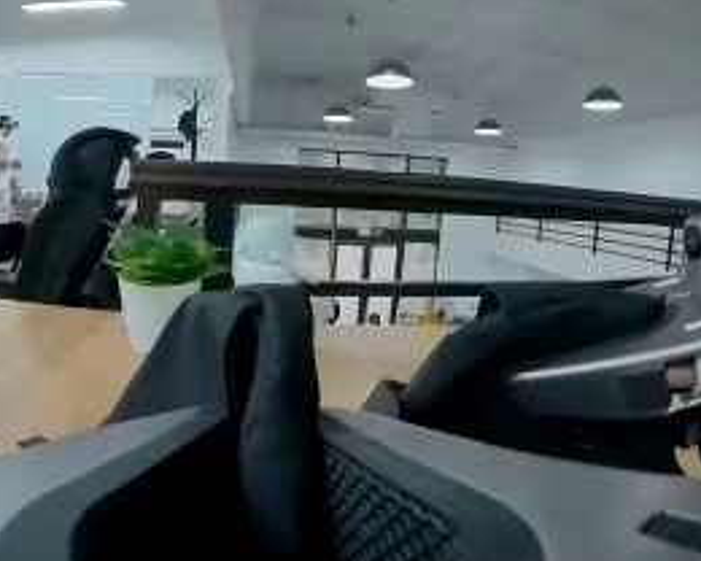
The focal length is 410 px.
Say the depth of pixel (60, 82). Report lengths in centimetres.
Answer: Somewhere near 418.3 centimetres.
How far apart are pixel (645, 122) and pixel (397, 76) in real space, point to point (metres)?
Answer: 5.015 metres or so.
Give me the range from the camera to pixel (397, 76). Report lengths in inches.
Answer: 165.2 inches from the camera.
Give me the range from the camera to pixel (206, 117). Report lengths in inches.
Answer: Estimated at 194.7 inches.
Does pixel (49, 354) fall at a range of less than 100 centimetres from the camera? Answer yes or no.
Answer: yes
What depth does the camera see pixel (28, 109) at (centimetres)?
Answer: 410.7 centimetres.
